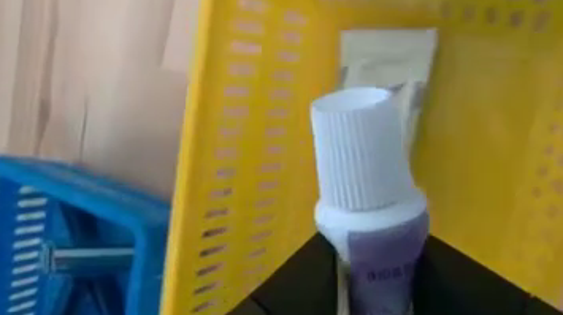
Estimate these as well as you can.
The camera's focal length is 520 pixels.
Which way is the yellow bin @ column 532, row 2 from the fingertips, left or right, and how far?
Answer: 4.5 cm right
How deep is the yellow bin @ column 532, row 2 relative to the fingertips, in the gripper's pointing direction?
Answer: 4.9 cm
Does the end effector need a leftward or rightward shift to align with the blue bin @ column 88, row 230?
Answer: left
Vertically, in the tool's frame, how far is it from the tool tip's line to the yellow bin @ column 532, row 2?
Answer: 5.1 cm up
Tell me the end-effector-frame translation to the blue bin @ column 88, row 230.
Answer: 12.5 cm left, 5.4 cm down, 12.1 cm forward
